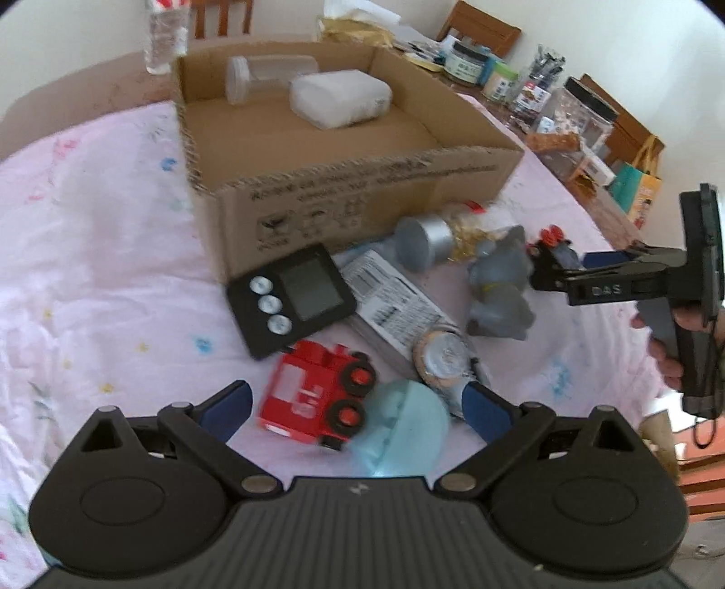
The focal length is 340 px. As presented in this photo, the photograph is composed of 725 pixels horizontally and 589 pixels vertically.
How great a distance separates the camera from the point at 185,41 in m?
0.323

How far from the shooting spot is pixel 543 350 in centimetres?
23.3

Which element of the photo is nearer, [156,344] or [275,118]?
[156,344]

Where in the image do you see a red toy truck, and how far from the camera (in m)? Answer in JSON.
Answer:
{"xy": [316, 400], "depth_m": 0.143}

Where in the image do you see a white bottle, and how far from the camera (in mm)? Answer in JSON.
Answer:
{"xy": [340, 97], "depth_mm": 261}

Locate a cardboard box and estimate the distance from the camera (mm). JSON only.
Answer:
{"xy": [362, 190], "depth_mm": 187}

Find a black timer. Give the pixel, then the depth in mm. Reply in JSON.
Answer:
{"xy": [290, 298], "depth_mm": 190}

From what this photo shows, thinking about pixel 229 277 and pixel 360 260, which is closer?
pixel 229 277

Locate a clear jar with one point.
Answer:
(254,75)

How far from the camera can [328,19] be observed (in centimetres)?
41.7

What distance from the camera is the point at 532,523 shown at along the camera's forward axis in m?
0.044

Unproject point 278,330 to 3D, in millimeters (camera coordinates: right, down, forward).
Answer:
(-44, 14, 181)

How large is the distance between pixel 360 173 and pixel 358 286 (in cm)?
7.0

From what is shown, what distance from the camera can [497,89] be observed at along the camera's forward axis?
49.4cm

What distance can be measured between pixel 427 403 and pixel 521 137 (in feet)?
1.594

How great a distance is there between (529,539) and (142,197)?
29.3cm

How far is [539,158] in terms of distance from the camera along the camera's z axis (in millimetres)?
414

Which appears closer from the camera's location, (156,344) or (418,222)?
(156,344)

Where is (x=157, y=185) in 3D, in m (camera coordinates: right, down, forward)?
(-0.164, -0.097, 0.226)

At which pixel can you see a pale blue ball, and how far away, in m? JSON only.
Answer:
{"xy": [401, 435], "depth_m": 0.159}

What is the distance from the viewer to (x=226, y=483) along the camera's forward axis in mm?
59

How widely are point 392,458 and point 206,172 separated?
0.756ft

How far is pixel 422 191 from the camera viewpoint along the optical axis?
21.7 centimetres
